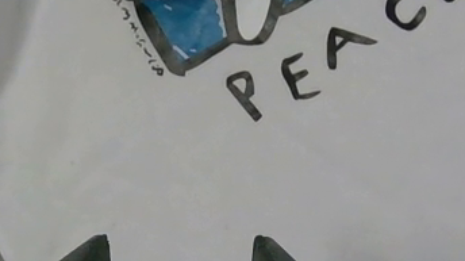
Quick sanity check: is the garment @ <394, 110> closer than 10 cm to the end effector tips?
No.

